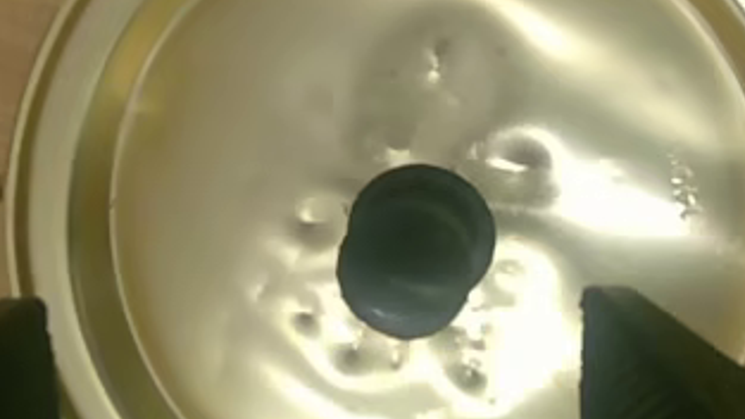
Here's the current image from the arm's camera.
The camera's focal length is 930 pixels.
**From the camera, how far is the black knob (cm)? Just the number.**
15.4

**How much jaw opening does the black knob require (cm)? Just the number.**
2.5

